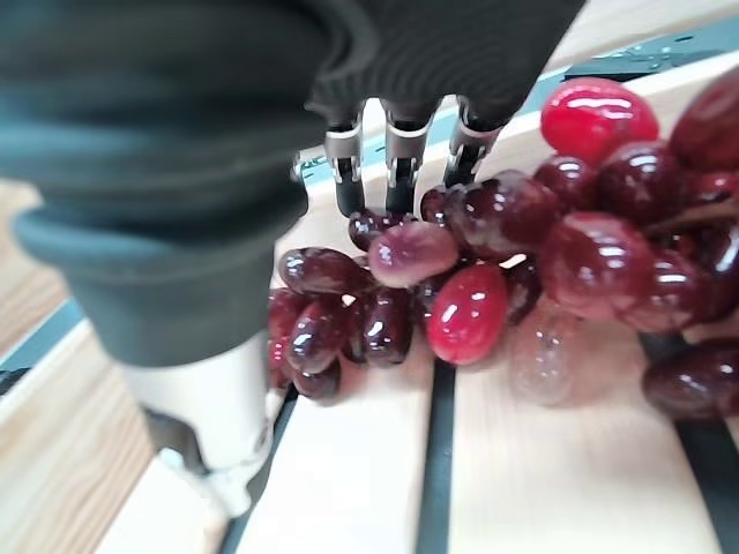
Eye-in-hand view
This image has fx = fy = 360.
In this photo, of the point at x=716, y=141 and the point at x=291, y=209, the one closer to the camera is the point at x=291, y=209.
Looking at the point at x=602, y=195 and the point at x=262, y=449, the one further back is the point at x=602, y=195.
The camera is separated from the point at x=599, y=397 by 118 millimetres.
The range from the camera to the point at x=202, y=443 is 75 millimetres.
Seen from the camera, the point at x=360, y=83 lies at a depth of 68 millimetres.
